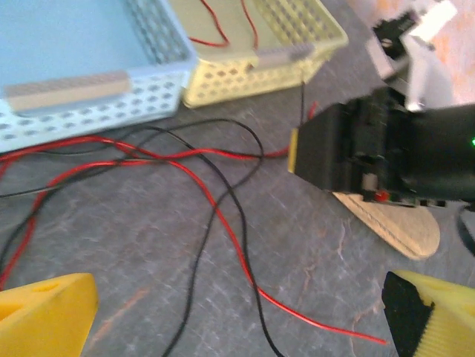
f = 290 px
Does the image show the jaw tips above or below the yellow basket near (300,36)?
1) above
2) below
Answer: 2
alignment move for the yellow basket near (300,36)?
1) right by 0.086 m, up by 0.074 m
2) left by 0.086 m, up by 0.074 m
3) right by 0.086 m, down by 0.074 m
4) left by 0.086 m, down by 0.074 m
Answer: 1
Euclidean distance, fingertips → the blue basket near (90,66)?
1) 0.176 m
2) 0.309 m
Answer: 2
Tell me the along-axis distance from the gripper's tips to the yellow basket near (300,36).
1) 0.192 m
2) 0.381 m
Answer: 2
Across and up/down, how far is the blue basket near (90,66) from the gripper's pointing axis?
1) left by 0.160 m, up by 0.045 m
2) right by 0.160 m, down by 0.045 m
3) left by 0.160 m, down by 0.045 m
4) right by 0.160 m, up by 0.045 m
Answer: 1
